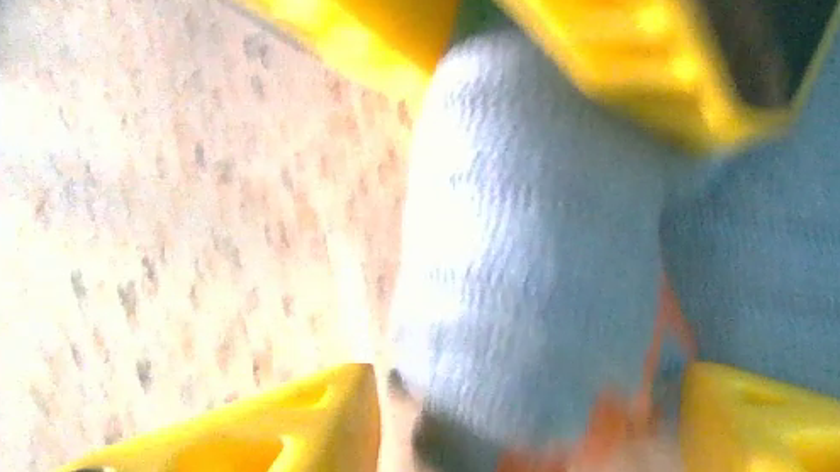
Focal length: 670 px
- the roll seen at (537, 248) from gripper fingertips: 3.1 cm
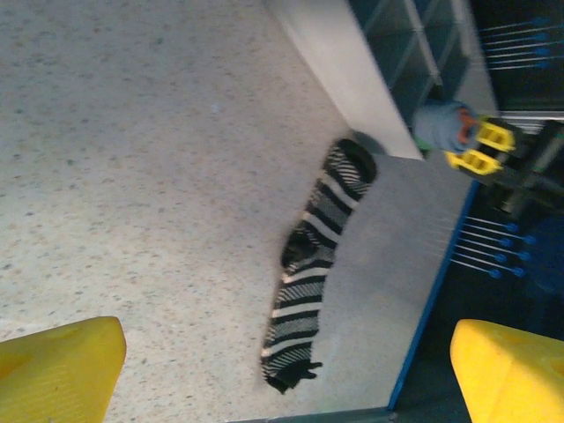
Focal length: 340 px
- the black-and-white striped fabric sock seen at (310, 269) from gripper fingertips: 31.5 cm
